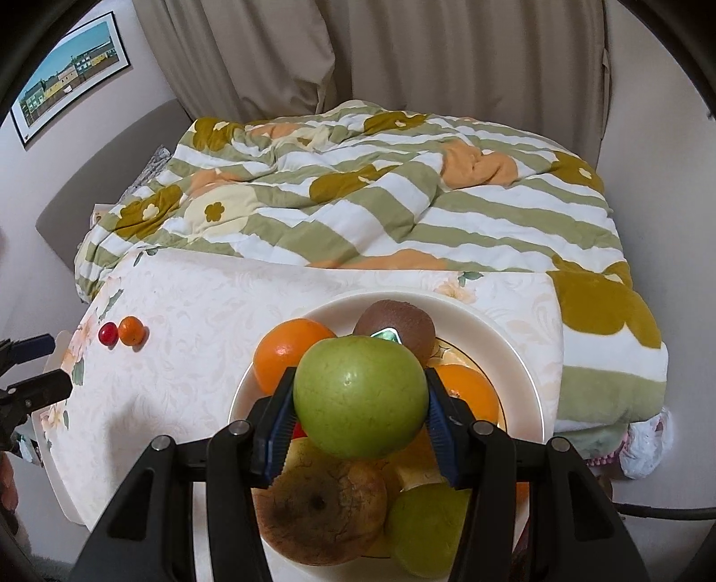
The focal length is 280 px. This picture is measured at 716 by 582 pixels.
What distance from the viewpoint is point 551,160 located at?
1.883 feet

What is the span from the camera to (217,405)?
0.648 ft

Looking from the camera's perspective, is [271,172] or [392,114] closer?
[271,172]

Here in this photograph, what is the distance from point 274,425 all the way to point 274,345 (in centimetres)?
8.3

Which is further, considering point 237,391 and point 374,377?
point 237,391

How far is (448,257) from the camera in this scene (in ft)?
1.42

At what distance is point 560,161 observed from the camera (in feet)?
1.89

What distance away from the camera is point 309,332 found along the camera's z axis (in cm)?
15.8

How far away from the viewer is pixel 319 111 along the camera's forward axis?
103.0cm

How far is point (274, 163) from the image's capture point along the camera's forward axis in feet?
2.58

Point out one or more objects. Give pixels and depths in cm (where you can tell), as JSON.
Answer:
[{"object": "green-striped flowered quilt", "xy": [358, 188]}, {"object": "green apple", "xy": [360, 396], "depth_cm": 8.3}, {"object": "kiwi", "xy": [398, 325], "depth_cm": 15.8}, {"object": "cream bowl", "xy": [515, 358], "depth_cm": 14.6}, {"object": "bruised yellow apple", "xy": [322, 511], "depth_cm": 9.4}]

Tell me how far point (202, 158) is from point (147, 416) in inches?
40.89

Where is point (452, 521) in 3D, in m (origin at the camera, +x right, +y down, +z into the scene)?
(0.042, 0.097, 0.090)

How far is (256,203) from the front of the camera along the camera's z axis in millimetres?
662

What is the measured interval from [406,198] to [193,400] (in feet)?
1.66

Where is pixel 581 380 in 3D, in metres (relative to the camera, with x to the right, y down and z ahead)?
(0.279, 0.094, 0.254)

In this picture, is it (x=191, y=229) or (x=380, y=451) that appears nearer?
(x=380, y=451)

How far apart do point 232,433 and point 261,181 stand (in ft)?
2.79
